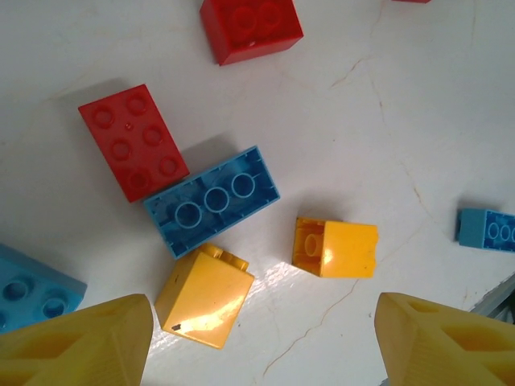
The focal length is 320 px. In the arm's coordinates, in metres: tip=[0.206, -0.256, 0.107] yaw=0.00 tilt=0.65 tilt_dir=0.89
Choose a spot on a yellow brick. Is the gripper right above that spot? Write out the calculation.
Yellow brick: at (203, 297)
Spot straight below the gripper: (208, 272)
Offset right in the picture ≈ -0.002 m
Offset up in the picture ≈ -0.011 m
Picture right, in the arm's axes = (cos(yaw), sin(yaw)) = (cos(0.00), sin(0.00)) = (1.000, 0.000)
Picture up, in the arm's axes = (-sin(yaw), cos(yaw)) = (0.000, 1.000)
Move = offset right × picture right + offset up × picture up = -0.002 × (1.000, 0.000) + (-0.011) × (0.000, 1.000) = (-0.002, -0.011) m
New position = tip + move = (0.206, -0.256) + (-0.002, -0.011) = (0.204, -0.267) m
Distance to move = √((-0.002)² + (-0.011)²) = 0.011 m
Lined up (within 0.02 m)? 0.011 < 0.02, so yes
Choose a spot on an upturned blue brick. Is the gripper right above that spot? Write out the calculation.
Upturned blue brick: at (211, 200)
Spot straight below the gripper: (208, 272)
Offset right in the picture ≈ 0.005 m
Offset up in the picture ≈ 0.034 m
Picture right, in the arm's axes = (cos(yaw), sin(yaw)) = (cos(0.00), sin(0.00)) = (1.000, 0.000)
Picture up, in the arm's axes = (-sin(yaw), cos(yaw)) = (0.000, 1.000)
Move = offset right × picture right + offset up × picture up = 0.005 × (1.000, 0.000) + 0.034 × (0.000, 1.000) = (0.005, 0.034) m
New position = tip + move = (0.206, -0.256) + (0.005, 0.034) = (0.211, -0.222) m
Distance to move = √(0.005² + 0.034²) = 0.034 m
Lined up (within 0.02 m)? 0.034 ≥ 0.02, so no
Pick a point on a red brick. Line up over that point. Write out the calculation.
Red brick: at (133, 142)
Spot straight below the gripper: (208, 272)
Offset right in the picture ≈ -0.032 m
Offset up in the picture ≈ 0.061 m
Picture right, in the arm's axes = (cos(yaw), sin(yaw)) = (cos(0.00), sin(0.00)) = (1.000, 0.000)
Picture up, in the arm's axes = (-sin(yaw), cos(yaw)) = (0.000, 1.000)
Move = offset right × picture right + offset up × picture up = -0.032 × (1.000, 0.000) + 0.061 × (0.000, 1.000) = (-0.032, 0.061) m
New position = tip + move = (0.206, -0.256) + (-0.032, 0.061) = (0.174, -0.195) m
Distance to move = √((-0.032)² + 0.061²) = 0.069 m
Already lined up (within 0.02 m)? 0.069 ≥ 0.02, so no
